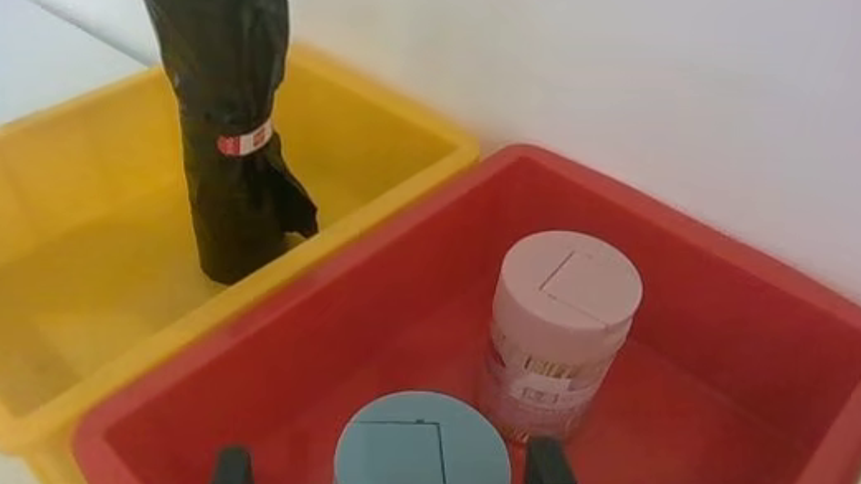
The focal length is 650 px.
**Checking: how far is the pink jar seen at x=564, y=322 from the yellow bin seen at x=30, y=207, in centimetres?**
Roughly 27.7 centimetres

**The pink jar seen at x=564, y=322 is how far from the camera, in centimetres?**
Roughly 21.8 centimetres

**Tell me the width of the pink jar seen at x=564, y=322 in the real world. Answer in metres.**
Roughly 0.046 metres

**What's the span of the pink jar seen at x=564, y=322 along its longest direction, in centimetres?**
Roughly 8.4 centimetres

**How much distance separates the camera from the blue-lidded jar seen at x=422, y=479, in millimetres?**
Roughly 174 millimetres

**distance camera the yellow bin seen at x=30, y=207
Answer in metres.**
Roughly 0.339 metres

